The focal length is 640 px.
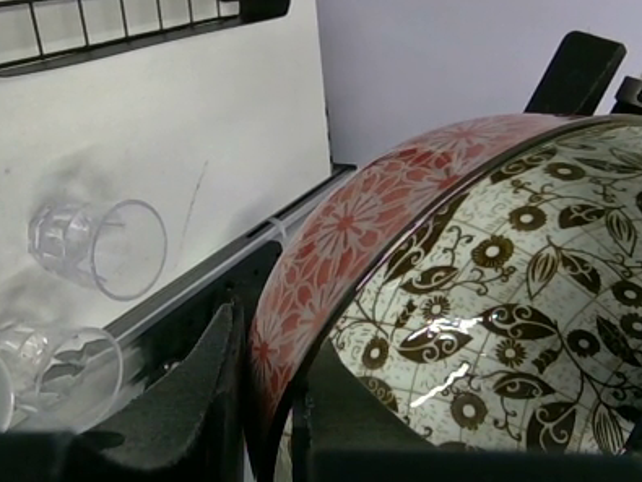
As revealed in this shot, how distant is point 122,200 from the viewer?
0.479 metres

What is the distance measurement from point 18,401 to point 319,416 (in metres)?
0.390

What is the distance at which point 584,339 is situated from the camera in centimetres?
17.4

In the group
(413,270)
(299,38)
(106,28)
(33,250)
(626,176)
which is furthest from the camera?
(299,38)

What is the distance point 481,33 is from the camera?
2.154 ft

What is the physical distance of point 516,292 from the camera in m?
0.175

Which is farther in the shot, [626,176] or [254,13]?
[254,13]

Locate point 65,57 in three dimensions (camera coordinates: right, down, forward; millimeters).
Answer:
(-159, -115, 391)

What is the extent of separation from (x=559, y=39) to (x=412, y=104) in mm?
170

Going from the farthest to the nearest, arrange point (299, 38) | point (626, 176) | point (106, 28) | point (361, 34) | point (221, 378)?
point (361, 34) → point (299, 38) → point (106, 28) → point (626, 176) → point (221, 378)

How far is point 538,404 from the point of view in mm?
175

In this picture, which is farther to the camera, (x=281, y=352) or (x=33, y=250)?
(x=33, y=250)

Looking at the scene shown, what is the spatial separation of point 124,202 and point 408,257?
1.178ft

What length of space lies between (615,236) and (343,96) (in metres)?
0.626

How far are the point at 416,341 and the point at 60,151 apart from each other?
13.06 inches

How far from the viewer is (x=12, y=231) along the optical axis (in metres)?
0.398

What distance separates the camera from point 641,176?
0.144 meters

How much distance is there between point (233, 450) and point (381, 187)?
0.051 m

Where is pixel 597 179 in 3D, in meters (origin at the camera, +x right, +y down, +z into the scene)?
(0.065, -0.014, 0.150)

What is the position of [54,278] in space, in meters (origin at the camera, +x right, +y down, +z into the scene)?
(-0.184, 0.026, 0.431)

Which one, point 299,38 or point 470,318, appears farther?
point 299,38

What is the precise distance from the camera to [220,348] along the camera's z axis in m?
0.112

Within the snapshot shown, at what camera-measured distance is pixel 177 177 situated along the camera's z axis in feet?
1.729
